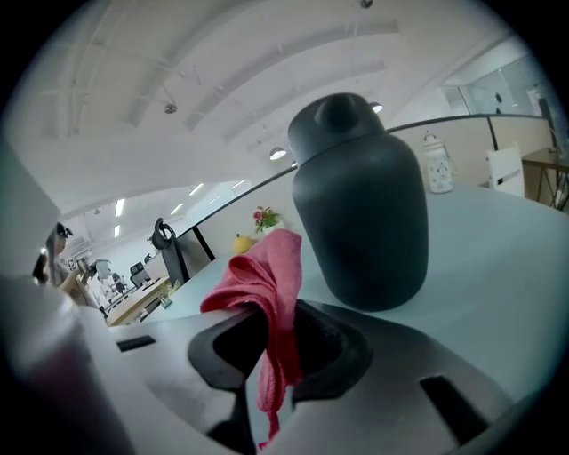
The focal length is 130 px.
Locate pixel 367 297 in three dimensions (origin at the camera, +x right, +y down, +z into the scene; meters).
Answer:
(0.085, 0.065, 0.115)

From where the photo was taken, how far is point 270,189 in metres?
0.542

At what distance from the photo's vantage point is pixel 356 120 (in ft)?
0.256

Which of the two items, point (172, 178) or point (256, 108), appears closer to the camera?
point (172, 178)

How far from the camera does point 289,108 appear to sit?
318.2 cm

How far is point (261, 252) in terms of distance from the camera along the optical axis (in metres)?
0.107

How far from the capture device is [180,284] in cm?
65.7

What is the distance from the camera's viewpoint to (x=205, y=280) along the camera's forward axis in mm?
467

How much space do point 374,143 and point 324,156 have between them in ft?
0.130

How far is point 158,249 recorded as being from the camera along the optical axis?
805 millimetres

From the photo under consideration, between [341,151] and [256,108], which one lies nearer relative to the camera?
[341,151]

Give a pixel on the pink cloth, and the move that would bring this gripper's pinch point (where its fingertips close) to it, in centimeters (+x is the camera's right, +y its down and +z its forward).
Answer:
(266,284), offset (-0.6, -1.4, -1.0)

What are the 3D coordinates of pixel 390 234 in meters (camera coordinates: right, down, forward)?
(0.083, 0.001, 0.087)

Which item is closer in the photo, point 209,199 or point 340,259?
point 340,259

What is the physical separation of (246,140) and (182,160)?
230.4 centimetres

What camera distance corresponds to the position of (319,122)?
8.9 cm

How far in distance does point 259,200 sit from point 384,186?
53.7cm

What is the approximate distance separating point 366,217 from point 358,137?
6.2cm

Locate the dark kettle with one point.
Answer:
(361, 203)
